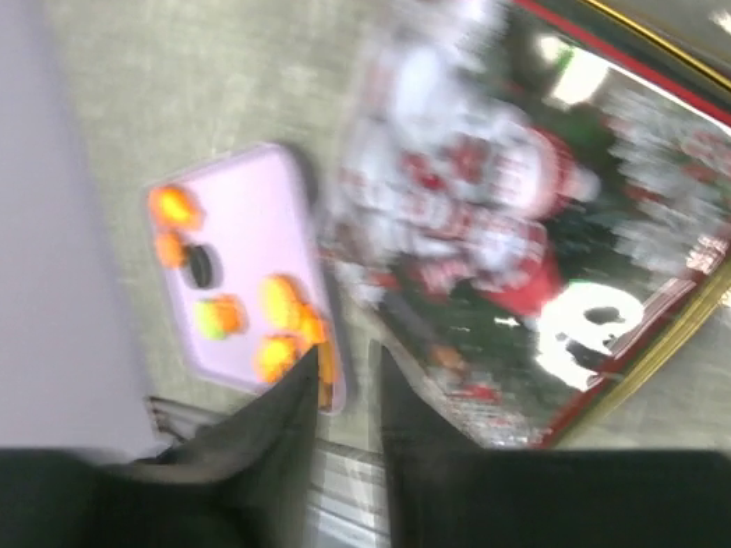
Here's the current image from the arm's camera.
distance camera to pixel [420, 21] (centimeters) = 22.2
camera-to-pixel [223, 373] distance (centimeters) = 59.9
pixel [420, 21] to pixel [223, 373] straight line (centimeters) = 46.7
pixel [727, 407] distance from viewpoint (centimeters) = 23.1
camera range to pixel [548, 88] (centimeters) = 18.7
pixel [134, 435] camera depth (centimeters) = 80.6
